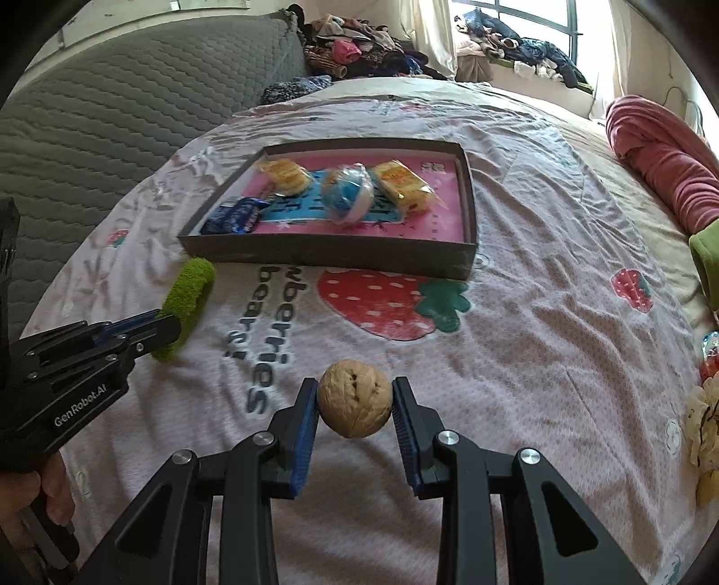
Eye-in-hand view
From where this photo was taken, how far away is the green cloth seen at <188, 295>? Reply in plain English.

The green cloth seen at <188, 295> lies at roughly 16.8 centimetres from the camera.

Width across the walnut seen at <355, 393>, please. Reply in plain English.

For the walnut seen at <355, 393>, the width is 2.8 centimetres.

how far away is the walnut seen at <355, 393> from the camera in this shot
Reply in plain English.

The walnut seen at <355, 393> appears at a camera distance of 9.7 centimetres.

